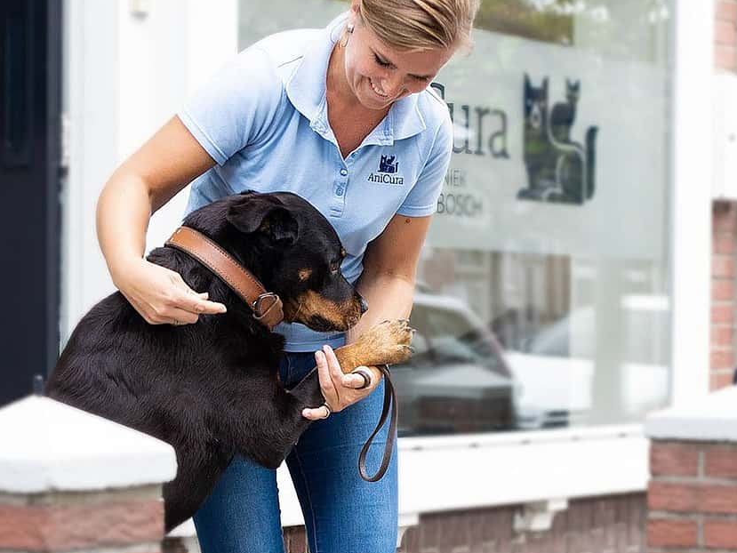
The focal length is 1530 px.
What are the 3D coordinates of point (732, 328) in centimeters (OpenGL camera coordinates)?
(170, -24, -718)

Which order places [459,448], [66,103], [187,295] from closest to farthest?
[187,295] < [66,103] < [459,448]

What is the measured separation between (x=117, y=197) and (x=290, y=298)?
1.36 ft

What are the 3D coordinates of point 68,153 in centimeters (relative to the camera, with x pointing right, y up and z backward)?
(-94, 39, -479)

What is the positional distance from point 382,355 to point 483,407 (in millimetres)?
3267

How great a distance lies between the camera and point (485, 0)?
6.22 metres

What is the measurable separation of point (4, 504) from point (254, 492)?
0.74 metres

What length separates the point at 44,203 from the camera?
4.80 m

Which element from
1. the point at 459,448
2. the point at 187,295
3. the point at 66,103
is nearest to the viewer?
the point at 187,295

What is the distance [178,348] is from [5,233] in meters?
2.23

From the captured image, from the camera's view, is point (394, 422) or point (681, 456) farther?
point (681, 456)

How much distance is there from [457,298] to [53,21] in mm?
2070

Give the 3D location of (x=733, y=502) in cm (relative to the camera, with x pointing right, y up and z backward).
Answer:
(119, -74, -501)

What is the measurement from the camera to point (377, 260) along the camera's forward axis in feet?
10.6

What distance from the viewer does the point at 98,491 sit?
244cm

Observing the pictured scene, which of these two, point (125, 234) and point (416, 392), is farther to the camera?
point (416, 392)

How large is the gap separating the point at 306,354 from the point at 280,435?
31cm

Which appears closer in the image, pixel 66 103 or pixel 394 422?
pixel 394 422

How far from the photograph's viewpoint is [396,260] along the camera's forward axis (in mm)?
3218

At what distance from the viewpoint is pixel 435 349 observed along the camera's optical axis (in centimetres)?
595

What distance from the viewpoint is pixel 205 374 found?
113 inches

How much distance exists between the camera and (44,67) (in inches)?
189

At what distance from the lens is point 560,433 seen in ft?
20.9
